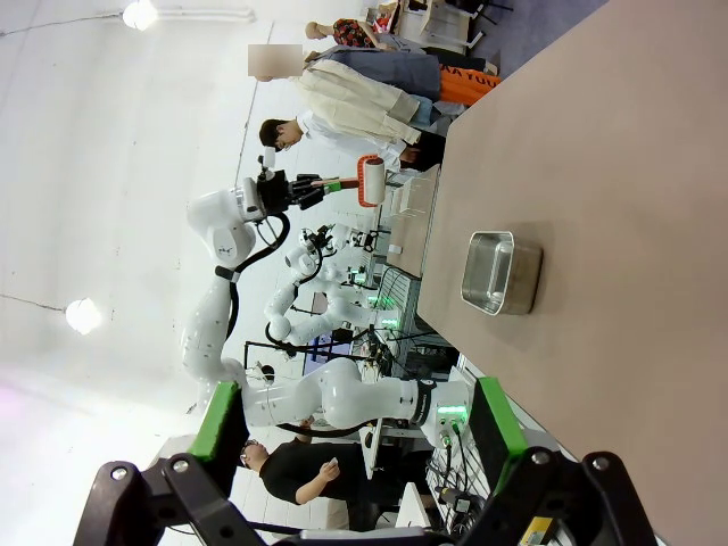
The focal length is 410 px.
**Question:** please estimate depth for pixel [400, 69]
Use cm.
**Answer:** Approximately 174.5 cm.

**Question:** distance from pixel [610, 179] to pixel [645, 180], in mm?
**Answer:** Approximately 65 mm.

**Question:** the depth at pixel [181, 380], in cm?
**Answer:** Approximately 450.0 cm.

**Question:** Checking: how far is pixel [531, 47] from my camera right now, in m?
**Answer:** Approximately 2.448 m.

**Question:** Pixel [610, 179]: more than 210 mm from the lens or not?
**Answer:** Yes.

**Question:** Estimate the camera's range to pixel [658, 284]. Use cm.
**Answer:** Approximately 33.5 cm.

